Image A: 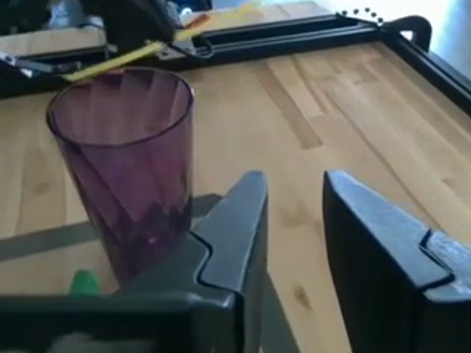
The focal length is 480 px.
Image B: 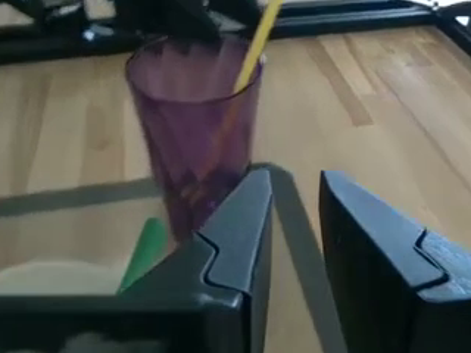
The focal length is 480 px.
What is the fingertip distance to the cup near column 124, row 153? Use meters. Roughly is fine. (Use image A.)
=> The gap is 0.18 m.
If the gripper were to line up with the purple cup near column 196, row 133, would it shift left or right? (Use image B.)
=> Looks like left.
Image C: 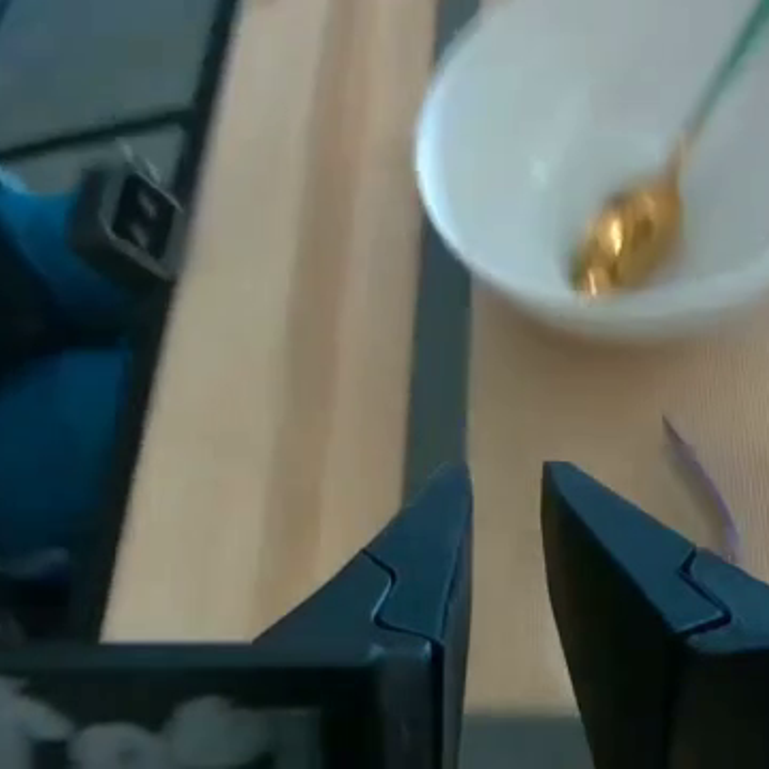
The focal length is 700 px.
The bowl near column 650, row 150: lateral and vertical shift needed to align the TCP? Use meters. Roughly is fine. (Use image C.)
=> Move 0.07 m right and 0.04 m up.
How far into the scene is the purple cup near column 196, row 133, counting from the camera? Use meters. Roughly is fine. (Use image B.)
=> I'd say 0.30 m.
